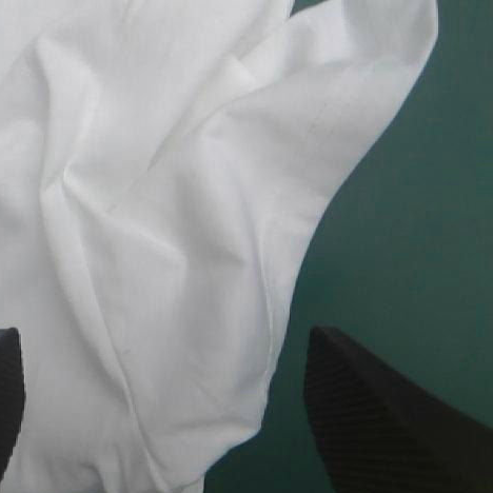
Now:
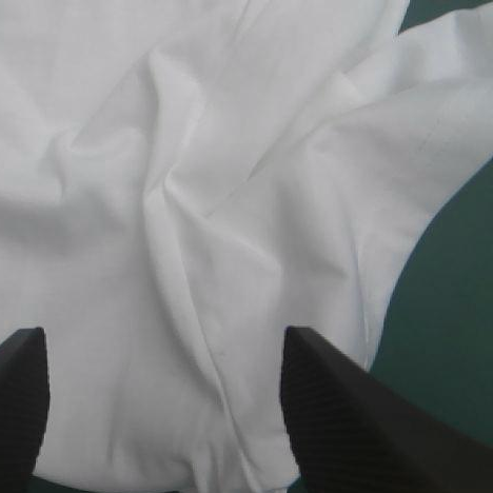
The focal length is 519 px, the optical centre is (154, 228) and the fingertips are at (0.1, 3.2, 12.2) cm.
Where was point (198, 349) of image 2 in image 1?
[103, 348]
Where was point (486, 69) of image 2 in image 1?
[373, 50]
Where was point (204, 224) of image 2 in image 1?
[106, 219]
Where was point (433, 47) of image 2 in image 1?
[323, 30]
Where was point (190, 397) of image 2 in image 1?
[97, 399]
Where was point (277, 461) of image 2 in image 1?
[183, 458]
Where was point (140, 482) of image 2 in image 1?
[50, 491]
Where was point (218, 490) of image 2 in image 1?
[127, 492]
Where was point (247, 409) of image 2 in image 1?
[152, 406]
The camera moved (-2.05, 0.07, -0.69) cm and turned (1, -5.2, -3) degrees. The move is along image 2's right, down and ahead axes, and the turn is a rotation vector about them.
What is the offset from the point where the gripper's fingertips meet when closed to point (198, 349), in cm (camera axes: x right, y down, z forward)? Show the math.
In image 1: (103, 348)
Lens distortion: small
Corrected for the turn = (103, 348) rotated by (-1, 5.2, 3) degrees = (144, 355)
Parallax in x = 144 − 198 = -54 px
Pixels from centre = 144 − 154 = -10 px
Depth = (focal length × move right − pixels from centre × move ahead) ÷ parallax = (519 × (-2.05) − (-10) × (-0.69)) ÷ (-54) = (-1063.95 − 6.9) ÷ (-54) = -1070.85 ÷ (-54) = 19.8 cm
Right of the camera = (x − centre x) × depth ÷ focal length = (198 − 154) × 19.8 ÷ 519 = 1.7 cm
Down from the camera = (y − centre y) × depth ÷ focal length = (349 − 228) × 19.8 ÷ 519 = 4.6 cm
From the fingertips = (right, down, depth) − fingertips = (1.7, 4.6, 19.8) − (0.1, 3.2, 12.2) = (1.6, 1.4, 7.6) cm
If I closed now, would that point be between the fingertips? no
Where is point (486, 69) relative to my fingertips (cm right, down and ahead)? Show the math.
In image 1: (373, 50)
Lens distortion: small
Corrected for the turn = (373, 50) rotated by (-1, 5.2, 3) degrees = (439, 66)
Parallax in x = 439 − 486 = -47 px
Pixels from centre = 439 − 154 = 285 px
Depth = (focal length × move right − pixels from centre × move ahead) ÷ parallax = (519 × (-2.05) − 285 × (-0.69)) ÷ (-47) = (-1063.95 − (-196.65)) ÷ (-47) = -867.3 ÷ (-47) = 18.5 cm
Right of the camera ≈ 11.7 cm
Down from the camera ≈ -5.6 cm
From the fingertips = (right, down, depth) − fingertips = (11.7, -5.6, 18.5) − (0.1, 3.2, 12.2) = (11.6, -8.8, 6.3) cm
If I closed now, would that point be between the fingertips? no
